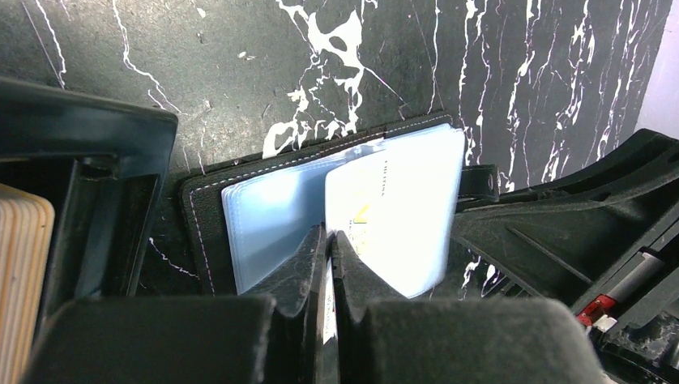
Would you say point x=30, y=231 lies more than 3.1 cm from where the camera is? Write 1 for yes and 0 for no.
Answer:
1
distance from camera to point x=26, y=168? I need it in centimeters. No need to be exact.
Answer:
6 cm.
Point x=214, y=39 is how far from the camera? I need it in centimeters. No need to be exact.
Answer:
11 cm.
Is the distance from the camera to point x=111, y=50 smaller than the distance from the camera to point x=564, y=76? Write 1 for yes and 0 for no.
Answer:
1
If you measured from the camera, would point x=489, y=88 or point x=175, y=41 be closer?
Answer:
Point x=175, y=41.
Kindly provide the distance between point x=564, y=76 and point x=111, y=50. I need it in centimeters. No need to be exact.
Answer:
32 cm.
